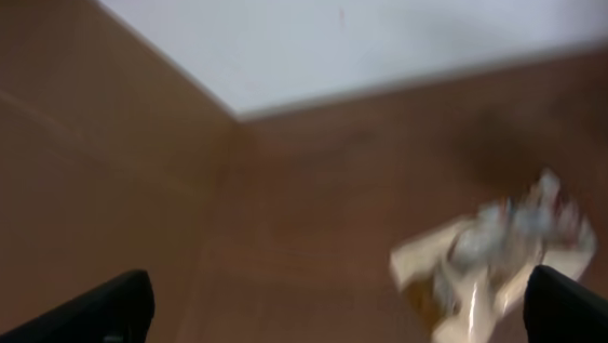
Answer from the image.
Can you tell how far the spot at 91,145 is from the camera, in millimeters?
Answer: 542 mm
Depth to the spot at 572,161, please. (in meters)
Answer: 0.415 m
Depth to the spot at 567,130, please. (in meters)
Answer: 0.433 m
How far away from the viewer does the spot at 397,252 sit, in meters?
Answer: 0.477 m
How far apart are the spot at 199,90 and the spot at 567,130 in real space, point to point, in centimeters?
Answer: 64.5 cm
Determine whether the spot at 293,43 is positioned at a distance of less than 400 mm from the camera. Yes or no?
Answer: no
